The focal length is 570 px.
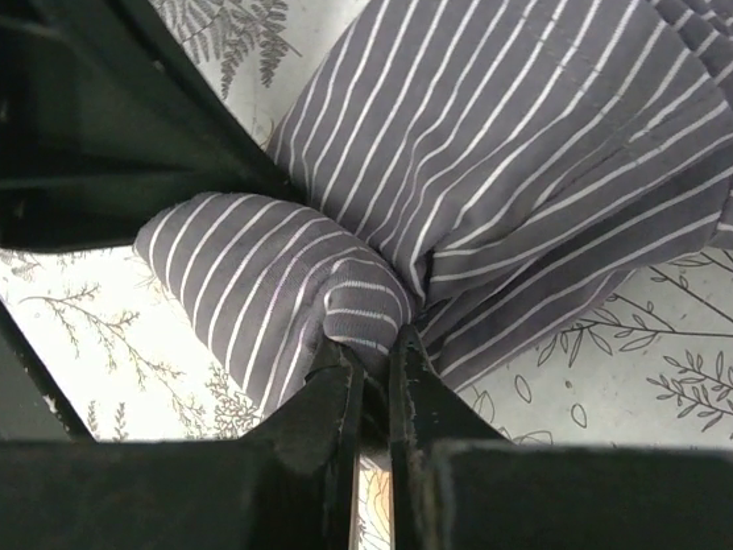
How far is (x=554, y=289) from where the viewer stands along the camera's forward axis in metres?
0.133

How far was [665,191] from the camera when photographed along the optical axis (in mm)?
118

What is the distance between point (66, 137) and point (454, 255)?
9.6 cm

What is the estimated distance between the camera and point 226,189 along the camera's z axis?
0.156 meters

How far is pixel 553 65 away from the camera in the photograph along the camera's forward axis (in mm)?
121

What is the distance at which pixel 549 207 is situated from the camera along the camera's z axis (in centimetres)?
12.2

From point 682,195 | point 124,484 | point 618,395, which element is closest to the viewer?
point 124,484

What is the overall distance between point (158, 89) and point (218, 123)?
2.0 centimetres

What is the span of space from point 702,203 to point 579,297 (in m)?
0.033

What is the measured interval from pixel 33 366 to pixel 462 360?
22.3 cm

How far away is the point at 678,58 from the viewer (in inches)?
4.26

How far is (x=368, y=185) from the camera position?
0.151m

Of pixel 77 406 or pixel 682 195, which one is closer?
pixel 682 195

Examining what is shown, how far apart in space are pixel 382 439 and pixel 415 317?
3.6 cm

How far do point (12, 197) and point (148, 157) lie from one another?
3.3 centimetres

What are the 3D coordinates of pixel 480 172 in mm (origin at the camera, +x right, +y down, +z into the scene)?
(26, -23, 127)

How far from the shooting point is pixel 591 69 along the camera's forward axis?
0.379 feet

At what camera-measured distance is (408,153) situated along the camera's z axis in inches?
5.69

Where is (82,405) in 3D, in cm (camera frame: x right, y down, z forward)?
(-12.5, 5.7, 25.4)

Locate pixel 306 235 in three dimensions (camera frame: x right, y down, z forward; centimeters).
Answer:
(-1.5, -1.0, 14.4)

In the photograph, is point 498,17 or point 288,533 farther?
point 498,17

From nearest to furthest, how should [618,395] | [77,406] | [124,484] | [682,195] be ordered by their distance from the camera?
[124,484], [682,195], [618,395], [77,406]

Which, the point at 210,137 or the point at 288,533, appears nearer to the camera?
the point at 288,533
